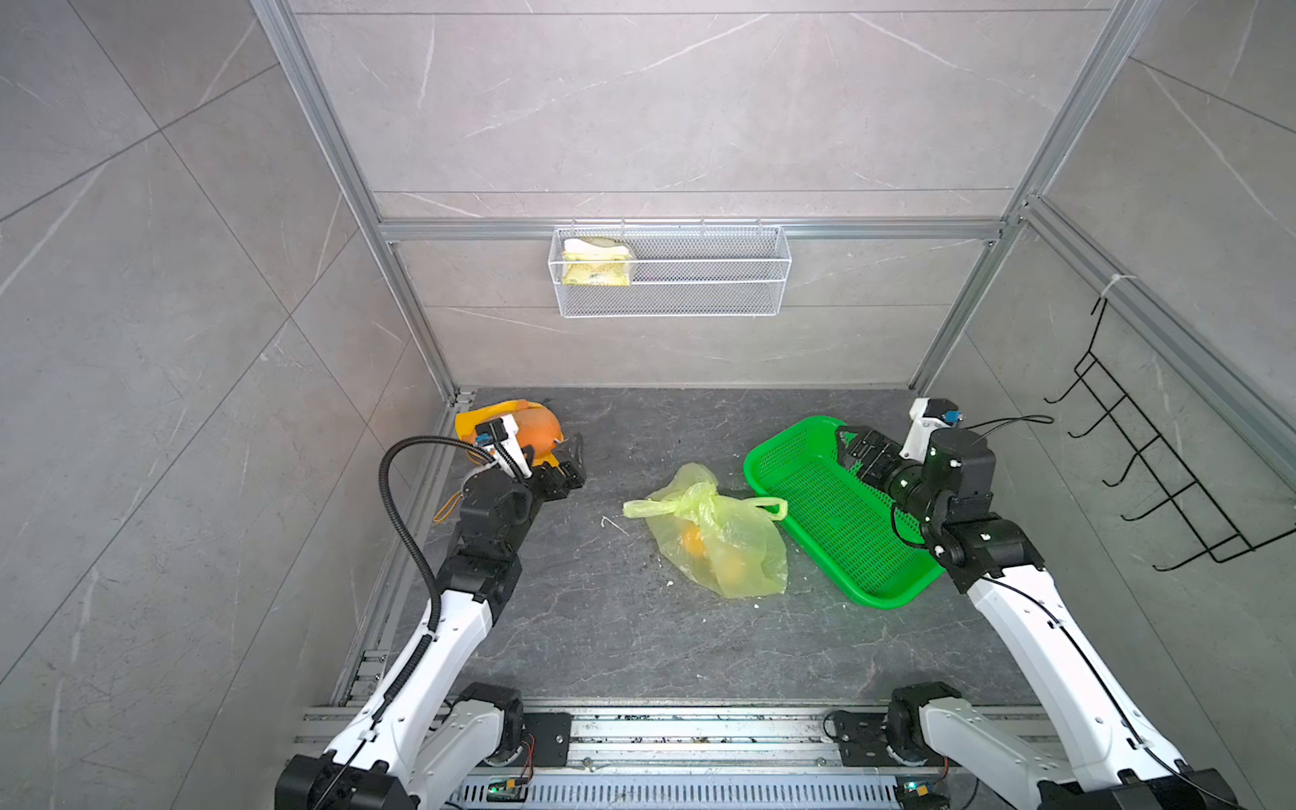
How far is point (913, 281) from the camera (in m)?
1.048
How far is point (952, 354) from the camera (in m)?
1.157
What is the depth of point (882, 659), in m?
0.832
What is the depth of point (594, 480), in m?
1.061
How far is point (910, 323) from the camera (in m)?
1.121
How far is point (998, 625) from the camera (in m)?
0.490
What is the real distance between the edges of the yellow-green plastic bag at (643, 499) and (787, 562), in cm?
28.5
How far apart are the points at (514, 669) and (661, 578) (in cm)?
29.1
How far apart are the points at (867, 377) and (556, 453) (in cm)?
89.5
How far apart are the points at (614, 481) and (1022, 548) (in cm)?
72.6
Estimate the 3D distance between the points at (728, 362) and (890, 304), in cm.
37.7
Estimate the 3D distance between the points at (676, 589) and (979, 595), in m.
0.518
